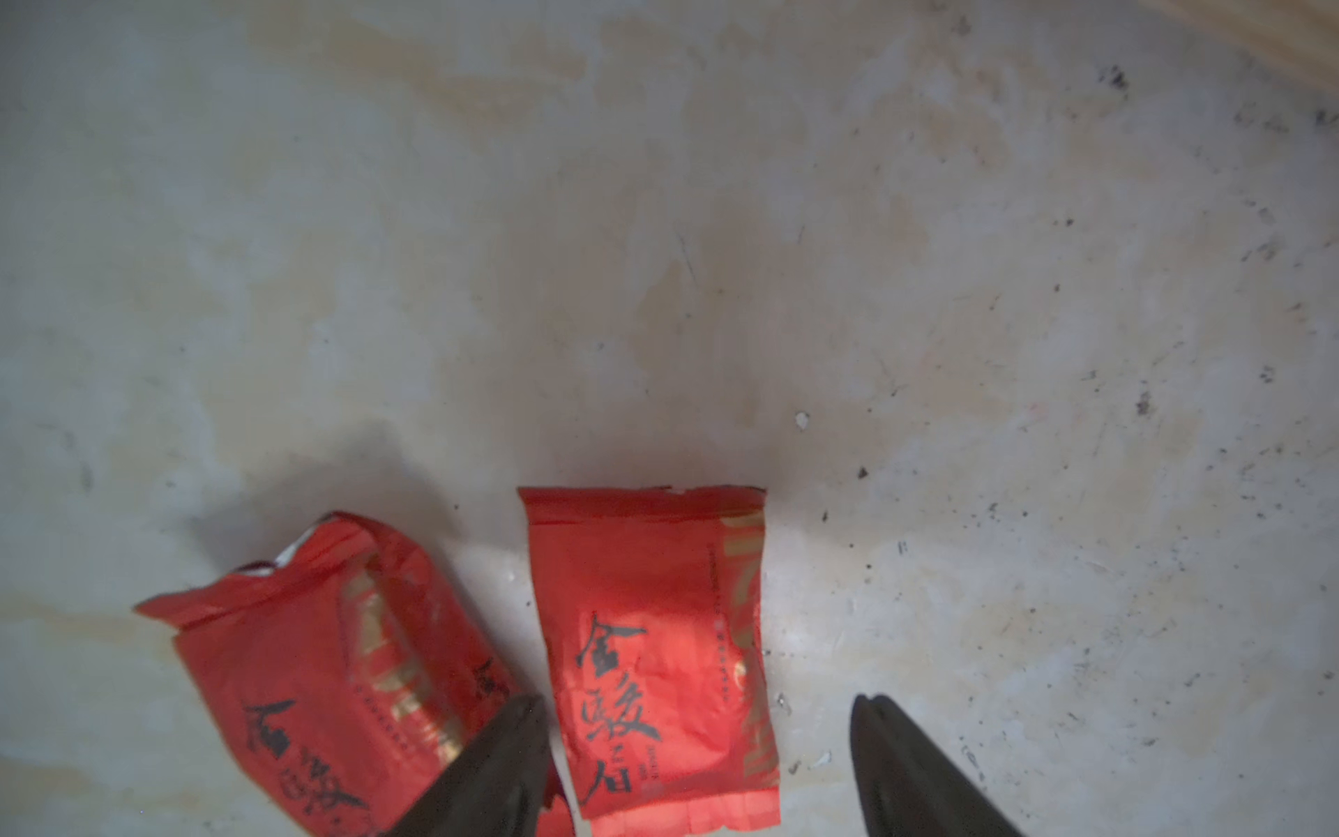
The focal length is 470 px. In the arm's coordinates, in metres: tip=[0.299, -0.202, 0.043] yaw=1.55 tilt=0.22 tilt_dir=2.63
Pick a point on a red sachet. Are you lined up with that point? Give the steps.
Red sachet: pixel (644, 562)
Where the gripper would land: (681, 666)
Gap right in the picture ≈ -0.007 m
Gap up in the picture ≈ 0.023 m
Picture right, in the arm's axes = (cos(yaw), sin(yaw)) = (cos(1.55), sin(1.55)) = (0.021, 1.000)
Picture up, in the arm's axes = (-sin(yaw), cos(yaw)) = (-1.000, 0.021)
Move = gap right × picture right + gap up × picture up = -0.007 × (0.021, 1.000) + 0.023 × (-1.000, 0.021) = (-0.023, -0.007) m
Goal = tip + move = (0.299, -0.202) + (-0.023, -0.007) = (0.276, -0.209) m
Length of the move = √((-0.023)² + (-0.007)²) = 0.024 m
Lined up (within 0.02 m)? 0.024 ≥ 0.02, so no
